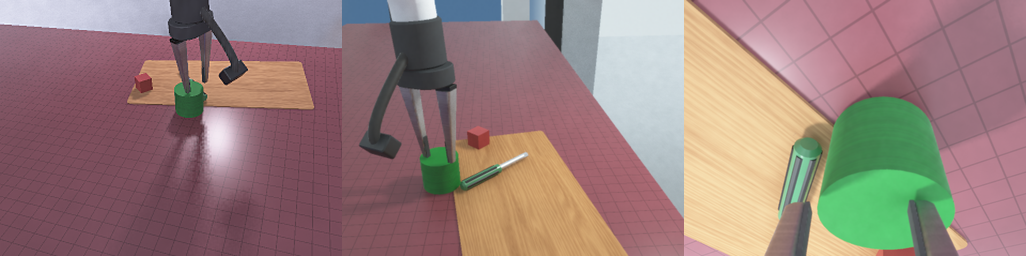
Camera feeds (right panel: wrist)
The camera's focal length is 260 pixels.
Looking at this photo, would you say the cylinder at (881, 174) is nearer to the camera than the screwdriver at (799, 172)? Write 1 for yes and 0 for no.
1

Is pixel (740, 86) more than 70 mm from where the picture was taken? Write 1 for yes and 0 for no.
1

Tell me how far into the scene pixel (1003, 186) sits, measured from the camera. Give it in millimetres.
The camera is 177 mm from pixel (1003, 186).

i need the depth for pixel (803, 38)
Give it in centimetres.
12.2 cm or so.

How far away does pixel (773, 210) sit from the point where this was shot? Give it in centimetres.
Somewhere near 20.8 cm.

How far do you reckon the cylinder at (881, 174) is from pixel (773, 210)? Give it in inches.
Just about 5.6 in.

